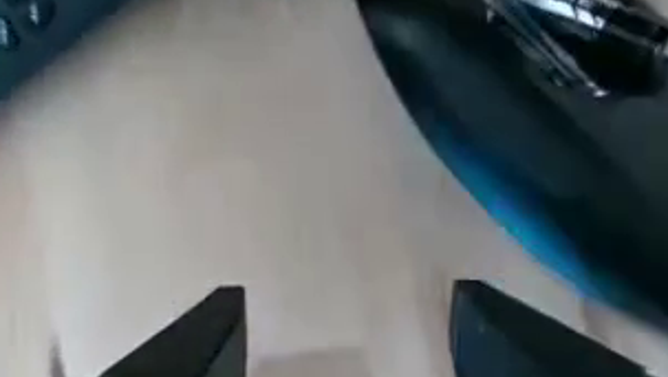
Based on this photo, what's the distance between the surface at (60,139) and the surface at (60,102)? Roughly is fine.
roughly 0.01 m

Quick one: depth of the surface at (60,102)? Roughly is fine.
roughly 0.19 m

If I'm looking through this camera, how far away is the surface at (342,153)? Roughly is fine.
roughly 0.18 m

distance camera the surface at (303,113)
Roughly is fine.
roughly 0.18 m

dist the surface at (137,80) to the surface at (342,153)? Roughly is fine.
roughly 0.06 m

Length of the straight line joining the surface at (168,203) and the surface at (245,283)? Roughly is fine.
roughly 0.03 m

